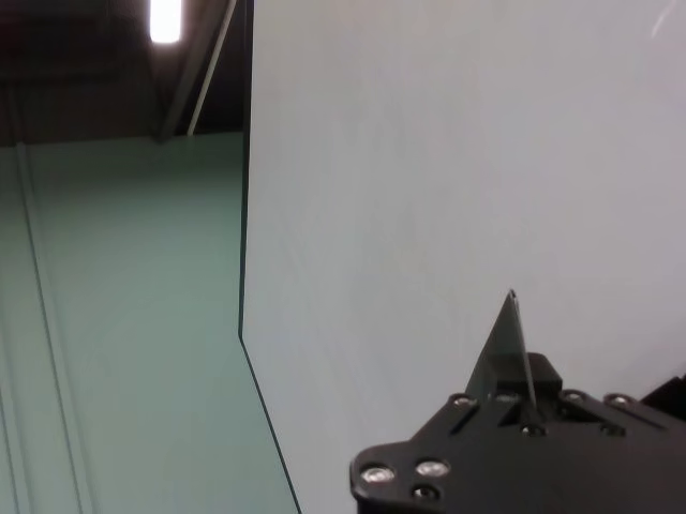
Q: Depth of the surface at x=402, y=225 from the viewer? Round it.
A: Around 14 inches.
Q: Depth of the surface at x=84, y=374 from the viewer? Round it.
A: Around 55 inches.
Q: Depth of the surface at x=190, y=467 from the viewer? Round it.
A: Around 51 inches.
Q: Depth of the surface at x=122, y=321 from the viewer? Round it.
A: Around 59 inches.
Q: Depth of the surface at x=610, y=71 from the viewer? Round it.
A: Around 8 inches.
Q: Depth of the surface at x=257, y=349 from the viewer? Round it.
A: Around 33 inches.
